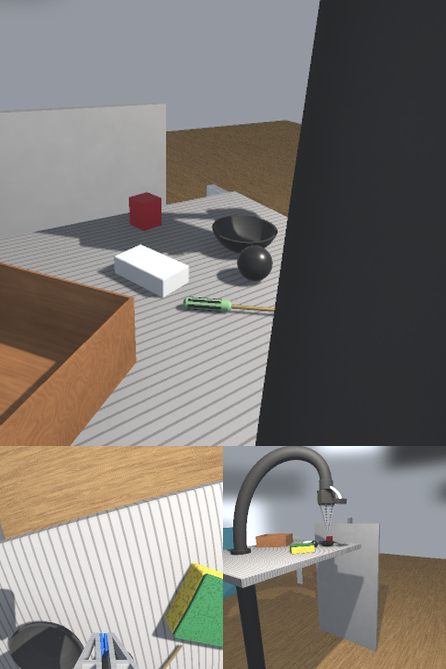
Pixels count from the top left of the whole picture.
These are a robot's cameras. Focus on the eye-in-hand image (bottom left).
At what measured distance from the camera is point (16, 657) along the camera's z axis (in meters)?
0.234

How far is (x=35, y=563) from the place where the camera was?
22.8 cm

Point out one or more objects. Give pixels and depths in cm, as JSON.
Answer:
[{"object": "sponge", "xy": [217, 609], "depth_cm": 21.5}, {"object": "screwdriver", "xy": [164, 667], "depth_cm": 27.1}, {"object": "bowl", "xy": [46, 650], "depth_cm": 25.7}]

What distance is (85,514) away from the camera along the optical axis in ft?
3.771

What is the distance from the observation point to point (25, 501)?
1107mm

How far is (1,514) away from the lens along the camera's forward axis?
3.665ft

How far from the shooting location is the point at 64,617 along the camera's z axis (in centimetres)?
24.8

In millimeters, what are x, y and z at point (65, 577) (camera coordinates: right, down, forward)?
(-46, 21, 235)

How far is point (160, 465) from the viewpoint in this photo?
3.611 ft

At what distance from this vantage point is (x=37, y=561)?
22.7 cm
